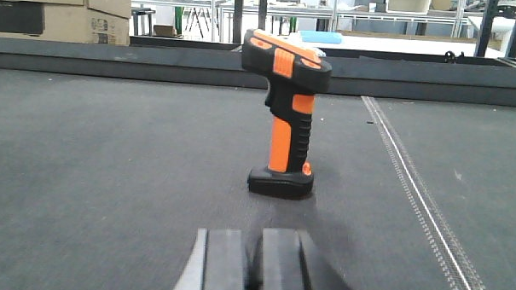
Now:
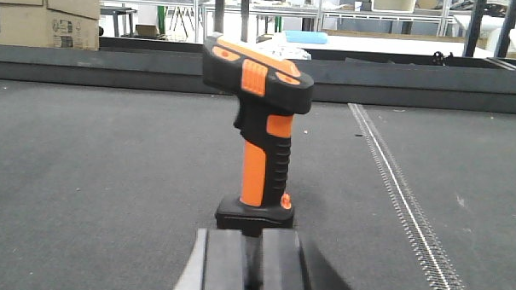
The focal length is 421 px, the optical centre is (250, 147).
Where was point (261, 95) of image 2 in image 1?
[289, 77]
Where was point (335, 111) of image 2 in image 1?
[349, 102]
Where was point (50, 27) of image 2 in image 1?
[90, 25]
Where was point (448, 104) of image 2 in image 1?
[454, 97]
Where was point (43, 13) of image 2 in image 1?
[83, 12]
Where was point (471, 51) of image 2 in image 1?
[482, 51]
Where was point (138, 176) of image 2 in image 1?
[178, 151]
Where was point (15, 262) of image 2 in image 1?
[90, 209]
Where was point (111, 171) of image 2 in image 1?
[155, 147]
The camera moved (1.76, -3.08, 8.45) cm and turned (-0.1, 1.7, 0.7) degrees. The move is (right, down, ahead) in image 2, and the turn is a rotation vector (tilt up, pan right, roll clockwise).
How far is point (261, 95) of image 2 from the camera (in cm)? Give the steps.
Same point in image 1: (289, 77)
Lens distortion: small
With the camera's turn undone = (289, 77) rotated by (0.1, -1.7, -0.7) degrees = (276, 76)
Disparity in y = 76 - 95 = -19 px
Pixels from centre = 76 - 147 = -71 px
Depth = (focal length * move down - pixels from centre * move ahead) / disparity = (421 * (-3.08) - (-71) * 8.45) / (-19) = (-1296.68 - (-599.95)) / (-19) = -696.73 / (-19) = 36.7 cm
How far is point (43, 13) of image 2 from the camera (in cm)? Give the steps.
Same point in image 1: (83, 12)
Lens distortion: small
With the camera's turn undone = (83, 12) rotated by (0.1, -1.7, -0.7) degrees = (67, 12)
Disparity in x = 67 - 43 = 24 px
Pixels from centre = 67 - 250 = -183 px
Depth = (focal length * move right - pixels from centre * move ahead) / disparity = (421 * 1.76 - (-183) * 8.45) / 24 = (740.96 - (-1546.35)) / 24 = 2287.31 / 24 = 95.3 cm
